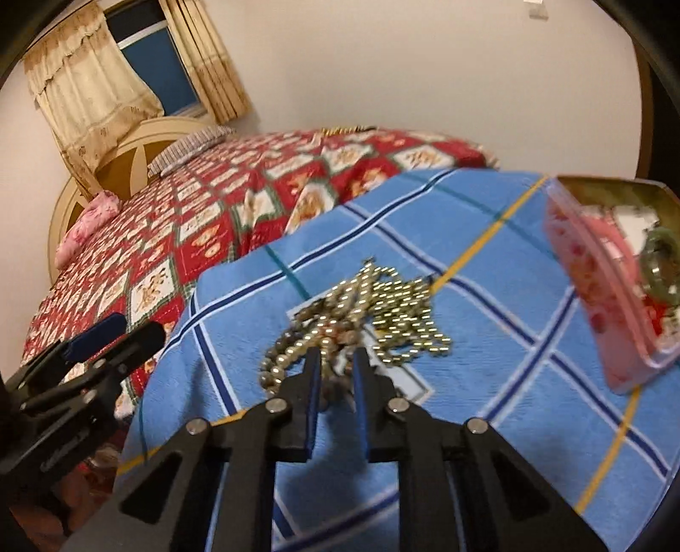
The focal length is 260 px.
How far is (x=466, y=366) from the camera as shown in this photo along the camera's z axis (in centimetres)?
11.5

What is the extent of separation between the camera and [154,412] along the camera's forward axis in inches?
5.12

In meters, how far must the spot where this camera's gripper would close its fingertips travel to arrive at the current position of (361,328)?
0.027

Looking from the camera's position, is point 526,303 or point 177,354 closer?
point 526,303

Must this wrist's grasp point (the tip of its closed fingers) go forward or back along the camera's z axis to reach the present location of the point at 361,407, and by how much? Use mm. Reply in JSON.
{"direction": "back", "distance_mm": 50}

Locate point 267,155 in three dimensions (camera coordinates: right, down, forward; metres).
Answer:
(-0.149, -0.312, 0.533)

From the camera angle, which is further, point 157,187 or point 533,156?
point 157,187

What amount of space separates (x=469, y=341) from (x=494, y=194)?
0.141 meters

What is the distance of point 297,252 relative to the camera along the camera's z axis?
0.196 m

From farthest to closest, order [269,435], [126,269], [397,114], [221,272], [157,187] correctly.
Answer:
[397,114] > [157,187] > [126,269] > [221,272] > [269,435]

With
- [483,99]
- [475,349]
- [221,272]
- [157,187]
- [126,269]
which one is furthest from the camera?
[157,187]

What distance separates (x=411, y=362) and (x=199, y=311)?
14.4 centimetres

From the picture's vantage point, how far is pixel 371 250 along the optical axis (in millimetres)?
185

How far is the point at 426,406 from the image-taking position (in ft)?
0.356

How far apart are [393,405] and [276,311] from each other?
0.352 feet

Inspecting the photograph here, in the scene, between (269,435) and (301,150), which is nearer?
(269,435)

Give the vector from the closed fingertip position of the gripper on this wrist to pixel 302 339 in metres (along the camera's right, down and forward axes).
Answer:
(-0.017, -0.010, 0.012)

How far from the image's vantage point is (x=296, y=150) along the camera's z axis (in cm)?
48.4

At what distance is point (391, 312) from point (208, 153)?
1.478m

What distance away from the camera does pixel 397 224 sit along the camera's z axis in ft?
0.631

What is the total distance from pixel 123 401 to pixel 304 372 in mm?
233

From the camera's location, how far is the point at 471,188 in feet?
0.633

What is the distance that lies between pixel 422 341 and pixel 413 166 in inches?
10.14

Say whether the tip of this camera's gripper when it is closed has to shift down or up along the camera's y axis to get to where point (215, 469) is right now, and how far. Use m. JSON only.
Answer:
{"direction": "down", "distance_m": 0.017}

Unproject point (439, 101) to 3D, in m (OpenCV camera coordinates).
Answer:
(0.534, -0.938, 0.957)

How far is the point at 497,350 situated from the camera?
0.373 ft

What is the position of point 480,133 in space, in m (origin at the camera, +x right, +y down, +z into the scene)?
(0.709, -0.750, 0.928)
